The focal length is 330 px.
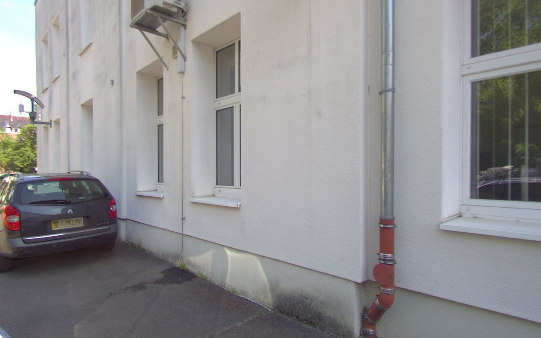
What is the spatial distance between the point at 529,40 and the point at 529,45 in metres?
0.03

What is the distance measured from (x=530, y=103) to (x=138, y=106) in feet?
19.0

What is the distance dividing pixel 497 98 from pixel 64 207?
5381 millimetres

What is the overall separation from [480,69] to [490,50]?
0.15 meters

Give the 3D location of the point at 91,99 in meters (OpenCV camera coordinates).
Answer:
(-4.67, -1.75, 8.32)

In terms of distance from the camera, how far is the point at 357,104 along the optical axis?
9.12ft

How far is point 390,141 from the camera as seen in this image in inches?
109

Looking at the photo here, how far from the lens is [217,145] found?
4912 mm

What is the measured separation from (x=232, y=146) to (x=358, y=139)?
2.11 m

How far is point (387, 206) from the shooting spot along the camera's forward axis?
260cm

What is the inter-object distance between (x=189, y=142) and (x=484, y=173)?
11.6ft

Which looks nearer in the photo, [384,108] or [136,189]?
[384,108]

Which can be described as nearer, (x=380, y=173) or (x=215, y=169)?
(x=380, y=173)

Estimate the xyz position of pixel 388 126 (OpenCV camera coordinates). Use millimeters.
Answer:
(980, -346, 2778)

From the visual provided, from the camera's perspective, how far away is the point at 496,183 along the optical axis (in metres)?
2.76

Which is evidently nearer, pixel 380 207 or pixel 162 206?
pixel 380 207

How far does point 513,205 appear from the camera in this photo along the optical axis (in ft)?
8.13

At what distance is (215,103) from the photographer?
489cm

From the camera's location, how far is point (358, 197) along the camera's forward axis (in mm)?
2758

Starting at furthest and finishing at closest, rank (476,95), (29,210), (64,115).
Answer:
(64,115) → (29,210) → (476,95)

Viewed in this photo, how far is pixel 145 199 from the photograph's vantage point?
5.76 meters

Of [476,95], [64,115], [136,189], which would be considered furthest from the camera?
[64,115]

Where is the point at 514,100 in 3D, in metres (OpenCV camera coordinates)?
(1.85, -0.50, 2.57)
